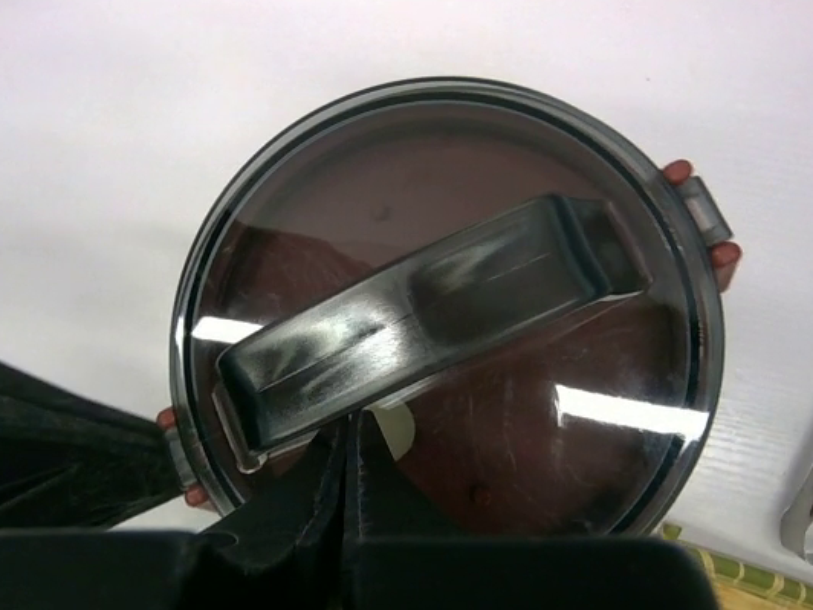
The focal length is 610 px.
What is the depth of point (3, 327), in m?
0.396
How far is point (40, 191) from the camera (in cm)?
39.9
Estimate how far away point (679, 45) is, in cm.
31.5
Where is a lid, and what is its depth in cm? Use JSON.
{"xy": [450, 256], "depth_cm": 12.7}
